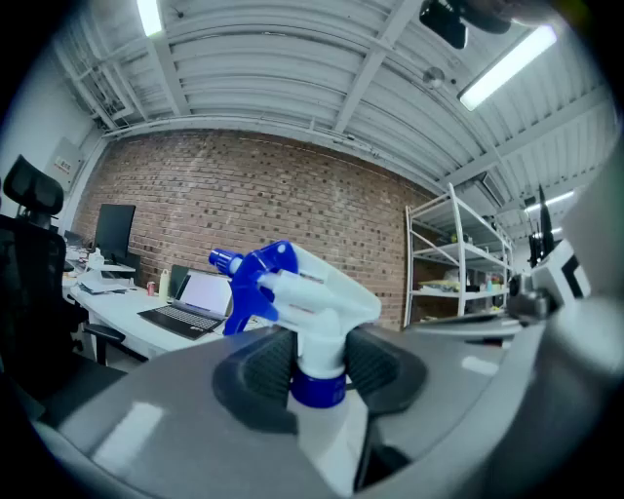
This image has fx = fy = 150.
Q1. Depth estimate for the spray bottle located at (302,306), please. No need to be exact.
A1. 0.08 m

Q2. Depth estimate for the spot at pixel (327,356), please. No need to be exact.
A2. 0.08 m

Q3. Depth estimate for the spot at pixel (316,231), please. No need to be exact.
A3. 1.26 m

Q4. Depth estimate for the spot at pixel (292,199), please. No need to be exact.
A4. 1.24 m

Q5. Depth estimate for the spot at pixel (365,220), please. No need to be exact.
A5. 1.42 m

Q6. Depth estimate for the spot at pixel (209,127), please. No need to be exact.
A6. 1.08 m

